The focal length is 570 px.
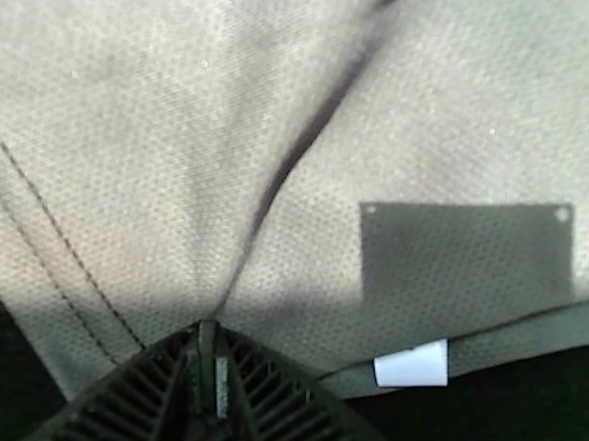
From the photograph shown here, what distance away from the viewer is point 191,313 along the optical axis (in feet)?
0.42

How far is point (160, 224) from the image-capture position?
0.13 m

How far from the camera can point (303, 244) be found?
5.07 inches

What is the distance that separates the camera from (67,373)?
130 millimetres

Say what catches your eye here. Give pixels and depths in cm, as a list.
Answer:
- small white tag (410, 363): 13.6 cm

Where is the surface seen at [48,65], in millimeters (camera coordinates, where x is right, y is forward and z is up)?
(-54, 125, 34)

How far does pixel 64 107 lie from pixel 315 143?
2.22 inches

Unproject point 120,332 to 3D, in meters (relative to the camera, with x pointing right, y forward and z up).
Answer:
(-0.040, 0.128, -0.026)

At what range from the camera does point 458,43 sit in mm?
126

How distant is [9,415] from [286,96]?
10.6 centimetres

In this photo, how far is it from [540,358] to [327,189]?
67 mm

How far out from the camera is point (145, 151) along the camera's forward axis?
0.13 meters

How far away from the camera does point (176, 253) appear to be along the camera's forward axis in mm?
128

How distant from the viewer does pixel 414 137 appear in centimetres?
12.8

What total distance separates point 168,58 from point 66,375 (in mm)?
76
